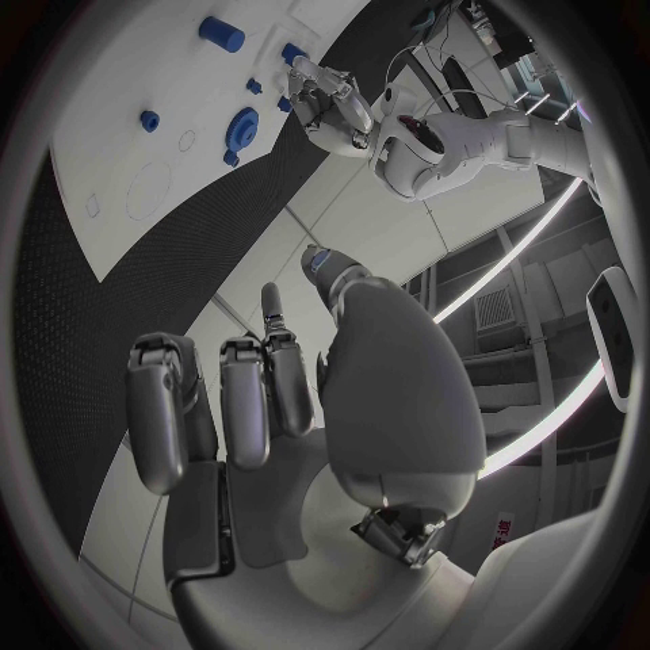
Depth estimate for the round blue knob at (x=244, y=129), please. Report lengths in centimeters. The camera is 18.2 cm from the round blue knob at (x=244, y=129).
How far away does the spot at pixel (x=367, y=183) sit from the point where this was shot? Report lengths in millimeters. Somewhere near 1189 mm.
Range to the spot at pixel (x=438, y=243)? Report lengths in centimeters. Its depth is about 127.1 cm.
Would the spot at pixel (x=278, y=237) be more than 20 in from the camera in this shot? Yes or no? Yes.
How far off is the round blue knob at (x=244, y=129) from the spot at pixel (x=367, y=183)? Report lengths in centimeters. Around 127.4 cm, point to point.
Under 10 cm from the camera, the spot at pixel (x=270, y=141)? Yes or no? No.
